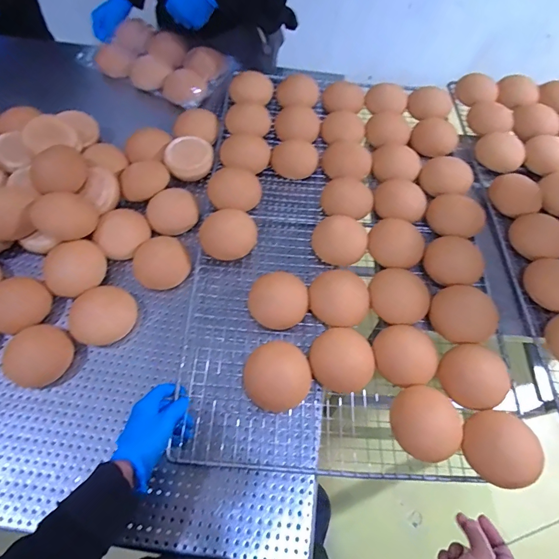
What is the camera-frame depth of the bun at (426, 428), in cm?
54.9
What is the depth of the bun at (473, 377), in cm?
57.7
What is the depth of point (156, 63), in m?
0.930
